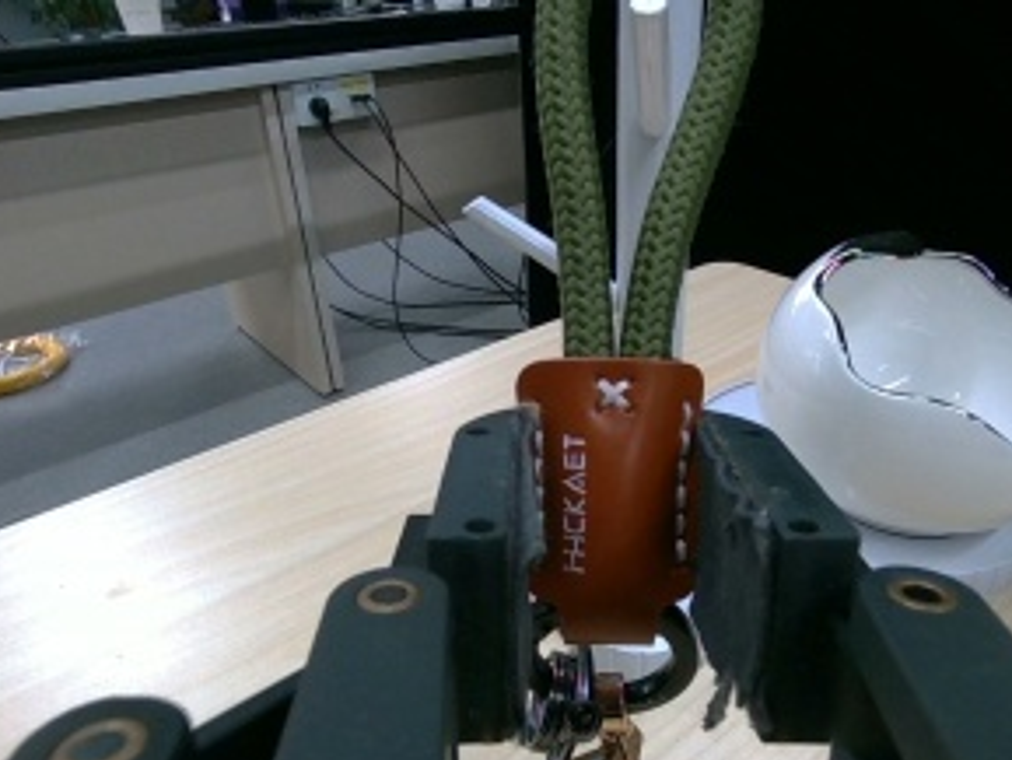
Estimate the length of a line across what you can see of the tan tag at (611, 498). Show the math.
Physical size ~ 3.6 cm
Edge pixels: (611, 358), (611, 642)
Size in the image = 642 - 358 = 284 px
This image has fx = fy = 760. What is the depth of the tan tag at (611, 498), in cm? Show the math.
Distance = focal length * physical size / size in the image = 760 * 3.6 / 284 = 9.6 cm
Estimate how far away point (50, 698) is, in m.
0.274
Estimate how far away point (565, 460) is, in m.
0.097
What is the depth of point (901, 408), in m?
0.262
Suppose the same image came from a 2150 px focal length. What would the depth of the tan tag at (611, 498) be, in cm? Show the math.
Distance = focal length * physical size / size in the image = 2150 * 3.6 / 284 = 27.3 cm
